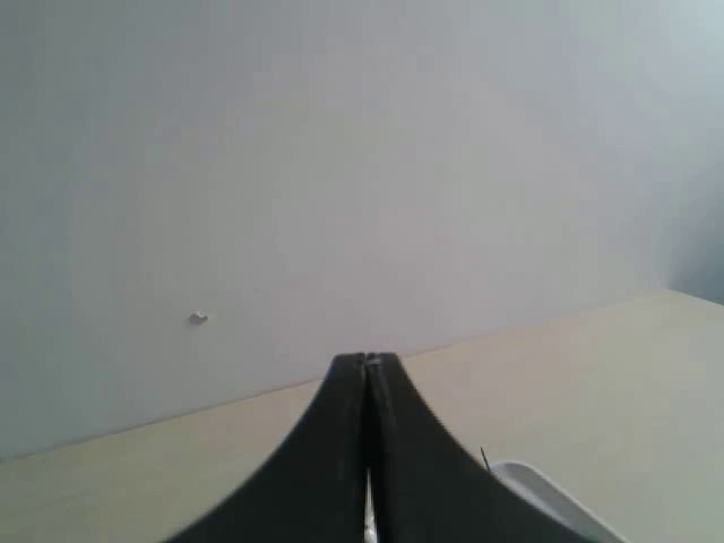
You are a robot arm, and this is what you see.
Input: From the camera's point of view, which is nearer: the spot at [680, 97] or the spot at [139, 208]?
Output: the spot at [139, 208]
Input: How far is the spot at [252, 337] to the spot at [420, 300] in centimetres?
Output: 24.6 centimeters
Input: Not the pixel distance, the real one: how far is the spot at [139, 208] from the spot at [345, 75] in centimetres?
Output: 26.7 centimeters
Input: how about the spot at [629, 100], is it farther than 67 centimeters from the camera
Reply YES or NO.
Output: YES
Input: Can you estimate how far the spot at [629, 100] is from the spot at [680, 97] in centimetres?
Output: 11.8 centimeters
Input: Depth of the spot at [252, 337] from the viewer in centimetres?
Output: 69.0 centimeters
